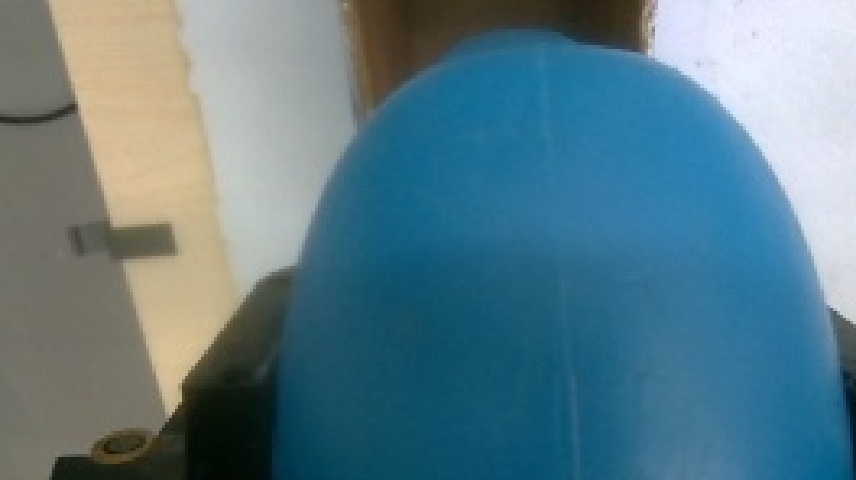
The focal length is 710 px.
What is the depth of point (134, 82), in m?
0.42
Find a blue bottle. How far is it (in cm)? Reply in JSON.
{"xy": [556, 387], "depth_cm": 6.5}
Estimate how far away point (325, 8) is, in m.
0.39
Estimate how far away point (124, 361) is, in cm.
123.1
